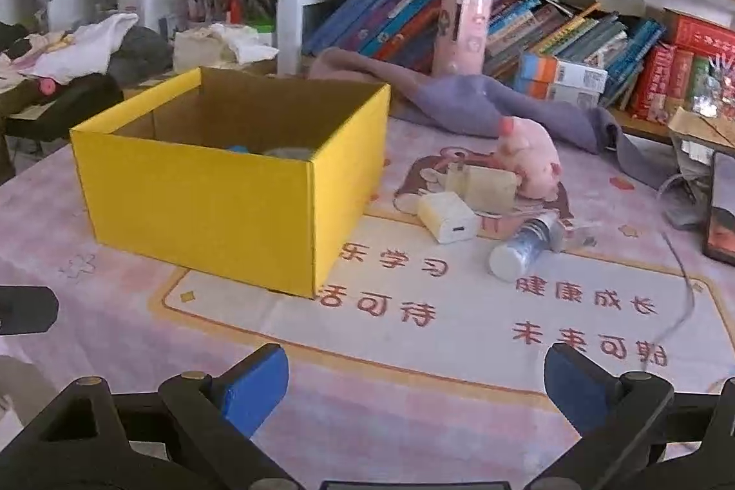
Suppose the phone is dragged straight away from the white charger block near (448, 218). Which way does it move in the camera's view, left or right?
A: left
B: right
B
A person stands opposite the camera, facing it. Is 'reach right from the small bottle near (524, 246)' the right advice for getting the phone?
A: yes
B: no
B
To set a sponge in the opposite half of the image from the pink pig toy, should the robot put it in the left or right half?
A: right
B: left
B
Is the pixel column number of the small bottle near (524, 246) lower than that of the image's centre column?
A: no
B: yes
A
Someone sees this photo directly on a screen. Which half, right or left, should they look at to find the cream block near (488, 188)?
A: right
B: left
A
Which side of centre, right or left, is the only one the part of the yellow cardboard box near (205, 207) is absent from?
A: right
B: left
A
